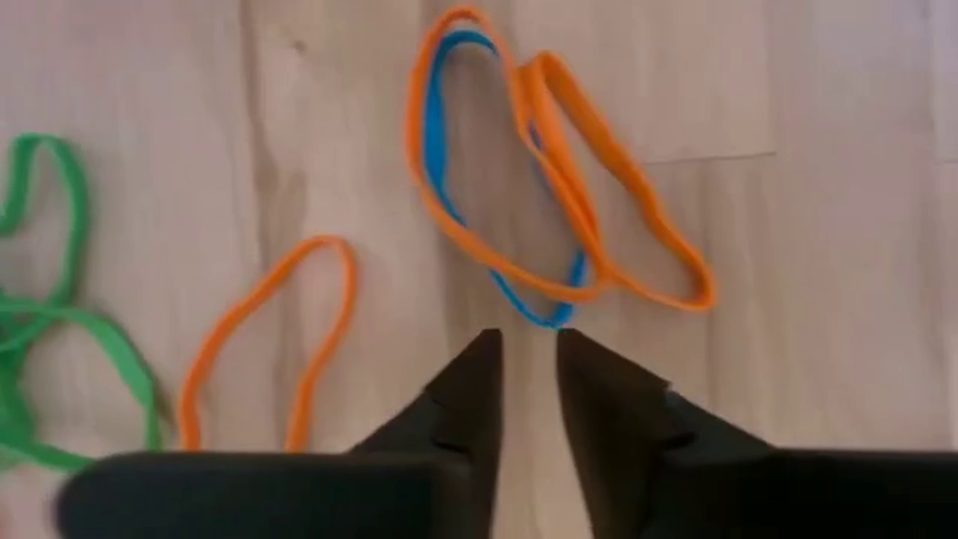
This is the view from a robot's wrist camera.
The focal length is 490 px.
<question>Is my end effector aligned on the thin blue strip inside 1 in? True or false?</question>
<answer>False.</answer>
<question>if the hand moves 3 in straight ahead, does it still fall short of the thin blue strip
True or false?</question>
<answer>False.</answer>
